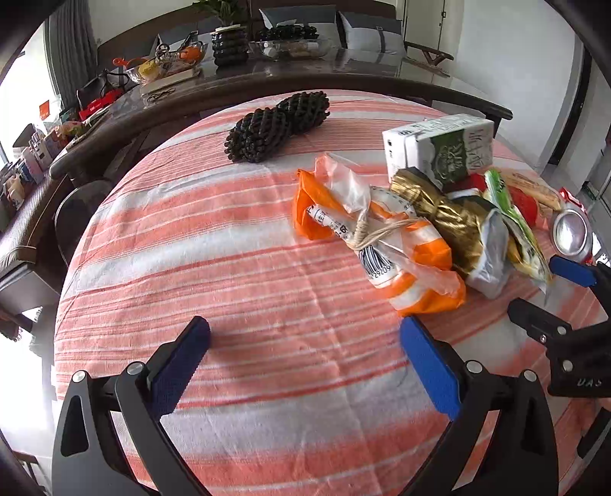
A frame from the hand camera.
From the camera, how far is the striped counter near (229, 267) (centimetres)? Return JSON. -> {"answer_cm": 13.4}
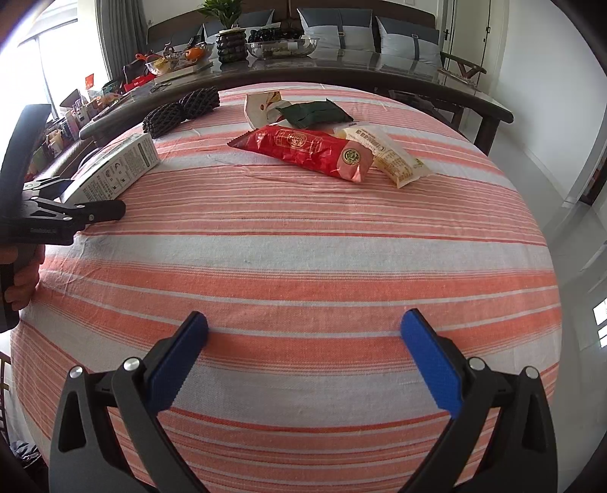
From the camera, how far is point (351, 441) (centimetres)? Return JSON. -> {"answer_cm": 7.6}
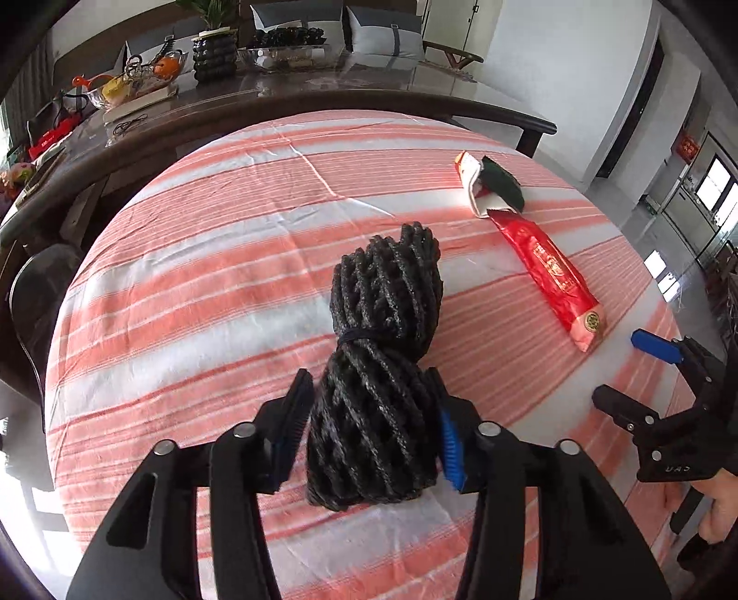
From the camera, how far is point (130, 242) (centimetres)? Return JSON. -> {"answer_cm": 15.8}
